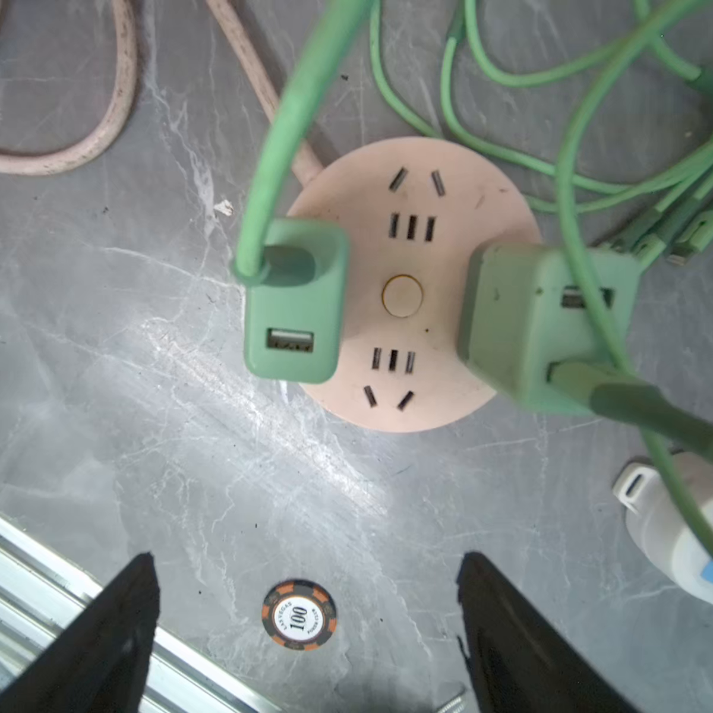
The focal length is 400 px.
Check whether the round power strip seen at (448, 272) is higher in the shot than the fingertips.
yes

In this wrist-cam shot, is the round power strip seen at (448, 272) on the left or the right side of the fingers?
right

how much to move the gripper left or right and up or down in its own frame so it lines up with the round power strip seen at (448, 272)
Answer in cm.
right 4.9 centimetres; up 4.6 centimetres

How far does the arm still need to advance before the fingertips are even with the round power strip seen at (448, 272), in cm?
approximately 7.8 centimetres

